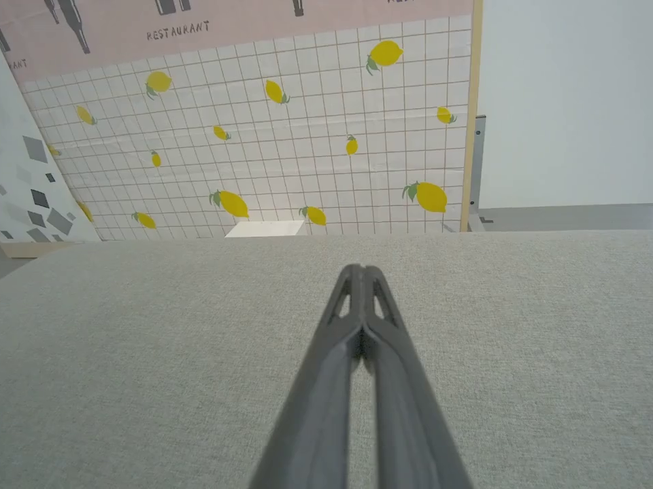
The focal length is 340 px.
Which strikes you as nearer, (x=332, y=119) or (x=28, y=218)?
(x=332, y=119)

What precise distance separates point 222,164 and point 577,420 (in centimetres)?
97.2

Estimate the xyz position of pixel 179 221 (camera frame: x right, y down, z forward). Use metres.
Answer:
(-0.484, -0.077, 1.130)

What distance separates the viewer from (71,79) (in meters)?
0.944

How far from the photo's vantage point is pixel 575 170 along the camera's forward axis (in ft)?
3.047

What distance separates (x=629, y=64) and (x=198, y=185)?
1.224 m

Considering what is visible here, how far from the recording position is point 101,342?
32.4cm

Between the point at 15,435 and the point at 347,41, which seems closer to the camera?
the point at 15,435

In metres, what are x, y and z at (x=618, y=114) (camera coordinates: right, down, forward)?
(0.794, -0.355, 0.829)

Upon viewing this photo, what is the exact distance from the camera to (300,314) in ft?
1.014

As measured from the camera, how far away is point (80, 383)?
28.1 cm

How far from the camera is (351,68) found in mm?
768

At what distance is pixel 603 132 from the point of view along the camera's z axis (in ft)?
2.825

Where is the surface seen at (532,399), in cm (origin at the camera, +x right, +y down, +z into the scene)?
(13.0, 9.8, 20.1)

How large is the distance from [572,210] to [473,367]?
3.380ft

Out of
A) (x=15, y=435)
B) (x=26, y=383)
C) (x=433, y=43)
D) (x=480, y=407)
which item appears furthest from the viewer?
(x=433, y=43)

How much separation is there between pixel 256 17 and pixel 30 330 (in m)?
0.746

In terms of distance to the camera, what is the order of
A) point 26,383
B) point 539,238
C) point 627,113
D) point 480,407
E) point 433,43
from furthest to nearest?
point 627,113 → point 433,43 → point 539,238 → point 26,383 → point 480,407

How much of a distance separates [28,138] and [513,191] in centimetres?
155.0

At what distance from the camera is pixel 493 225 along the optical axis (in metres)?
1.023

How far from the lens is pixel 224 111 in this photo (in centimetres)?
89.6

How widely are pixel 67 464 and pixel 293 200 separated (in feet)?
2.681
